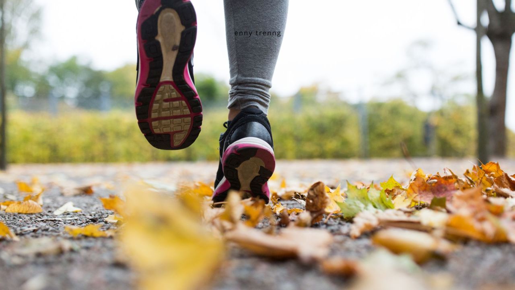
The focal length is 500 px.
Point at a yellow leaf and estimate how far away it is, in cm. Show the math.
Location: (412, 243)
Opposite edges: (371, 237), (452, 249)
Span in the image = sqrt((452 - 371)^2 + (249 - 237)^2) = 82 px
Physical span ≈ 9.2 cm
Depth = focal length * physical span / span in the image = 500 * 9.2 / 82 = 56.1 cm
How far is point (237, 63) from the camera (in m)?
0.948
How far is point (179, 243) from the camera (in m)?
0.499
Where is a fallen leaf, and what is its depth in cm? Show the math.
Location: (283, 242)
Opposite edges: (225, 238), (328, 245)
Span in the image = sqrt((328 - 225)^2 + (245 - 238)^2) = 103 px
Physical span ≈ 12.0 cm
Depth = focal length * physical span / span in the image = 500 * 12.0 / 103 = 58.3 cm
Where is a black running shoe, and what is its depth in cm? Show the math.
Location: (246, 156)
Opposite edges: (239, 190), (254, 108)
Span in the image = sqrt((254 - 239)^2 + (190 - 108)^2) = 83 px
Physical span ≈ 14.3 cm
Depth = focal length * physical span / span in the image = 500 * 14.3 / 83 = 86.1 cm
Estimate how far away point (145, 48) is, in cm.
84.9
